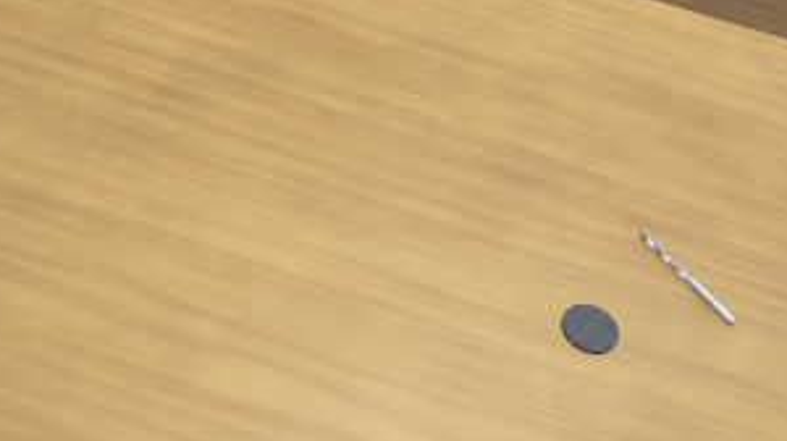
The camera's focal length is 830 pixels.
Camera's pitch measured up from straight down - 43°
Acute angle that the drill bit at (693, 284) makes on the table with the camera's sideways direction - 57°
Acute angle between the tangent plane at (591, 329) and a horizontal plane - 0°
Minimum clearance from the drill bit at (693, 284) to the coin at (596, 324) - 1.7 in
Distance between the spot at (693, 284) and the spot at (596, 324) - 2.1 in
